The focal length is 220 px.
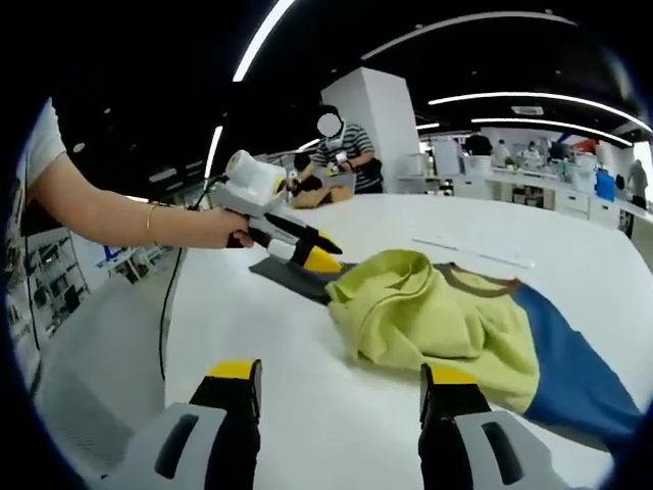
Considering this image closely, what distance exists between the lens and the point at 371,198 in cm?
117.7

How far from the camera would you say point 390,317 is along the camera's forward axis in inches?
8.07

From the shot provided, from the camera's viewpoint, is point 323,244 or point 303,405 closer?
point 303,405

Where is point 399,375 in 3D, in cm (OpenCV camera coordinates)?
(6.0, 10.8, 18.0)

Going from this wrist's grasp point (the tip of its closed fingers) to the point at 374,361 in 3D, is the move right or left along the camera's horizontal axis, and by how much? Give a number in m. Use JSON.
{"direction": "right", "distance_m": 0.026}

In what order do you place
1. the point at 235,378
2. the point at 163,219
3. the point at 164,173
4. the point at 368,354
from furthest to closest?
1. the point at 164,173
2. the point at 163,219
3. the point at 368,354
4. the point at 235,378

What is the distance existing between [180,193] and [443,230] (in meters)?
6.433

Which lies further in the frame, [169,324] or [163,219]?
[169,324]

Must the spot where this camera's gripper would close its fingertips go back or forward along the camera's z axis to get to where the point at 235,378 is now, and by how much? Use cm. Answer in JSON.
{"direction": "back", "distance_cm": 5.0}

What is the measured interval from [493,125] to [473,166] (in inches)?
160.24

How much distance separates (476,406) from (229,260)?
2.344 feet

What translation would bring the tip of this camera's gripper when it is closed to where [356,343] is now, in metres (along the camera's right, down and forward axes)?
(0.009, 0.026, 0.077)

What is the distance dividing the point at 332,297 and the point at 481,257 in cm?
30.1

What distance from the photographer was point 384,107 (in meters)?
2.471

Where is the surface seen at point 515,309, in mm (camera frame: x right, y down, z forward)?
(221, 59, 194)

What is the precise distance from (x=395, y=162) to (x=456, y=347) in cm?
303.1

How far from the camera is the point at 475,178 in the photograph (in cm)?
180.8

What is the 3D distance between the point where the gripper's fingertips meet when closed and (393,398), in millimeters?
81

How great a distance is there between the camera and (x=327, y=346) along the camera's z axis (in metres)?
0.237

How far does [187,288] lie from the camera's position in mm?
511

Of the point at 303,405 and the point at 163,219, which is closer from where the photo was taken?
the point at 303,405

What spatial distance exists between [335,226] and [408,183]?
8.418ft

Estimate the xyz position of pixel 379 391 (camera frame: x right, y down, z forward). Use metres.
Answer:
(0.038, 0.118, 0.169)

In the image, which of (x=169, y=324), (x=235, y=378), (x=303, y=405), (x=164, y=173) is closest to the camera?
(x=235, y=378)

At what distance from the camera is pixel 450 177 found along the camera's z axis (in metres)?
2.052

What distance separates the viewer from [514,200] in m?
3.211

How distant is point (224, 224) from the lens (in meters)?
0.263
